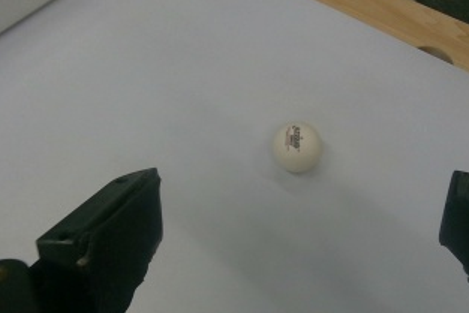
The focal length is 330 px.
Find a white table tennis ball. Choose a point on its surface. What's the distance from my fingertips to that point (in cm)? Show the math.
Where the fingertips would meet: pixel (293, 186), depth ≈ 11.2 cm
White table tennis ball: pixel (297, 149), depth ≈ 24.1 cm
Forward = object depth − fingertip depth = 24.1 − 11.2 = 12.9 cm
Right of the fingertips ≈ 1.3 cm
Down from the fingertips ≈ -2.0 cm
Total distance = √(forward² + right² + down²) = √(12.9² + 1.3² + (-2.0)²) = 13.1 cm
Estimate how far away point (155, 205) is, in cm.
8.3
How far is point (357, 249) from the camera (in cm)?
24.6
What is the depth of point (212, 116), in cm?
29.5
